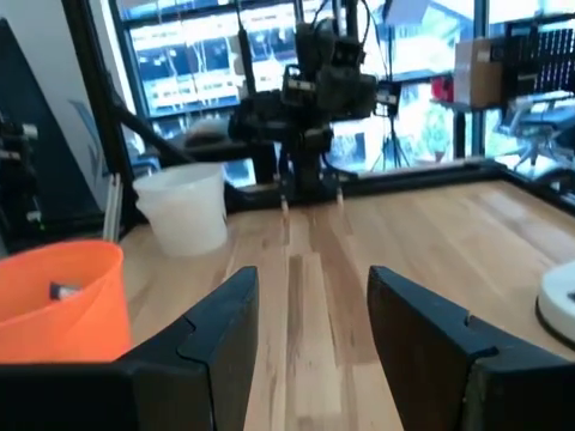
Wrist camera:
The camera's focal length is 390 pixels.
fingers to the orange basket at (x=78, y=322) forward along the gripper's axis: 14 cm
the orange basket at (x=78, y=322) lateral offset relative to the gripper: left 16 cm
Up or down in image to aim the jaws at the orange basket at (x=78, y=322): down
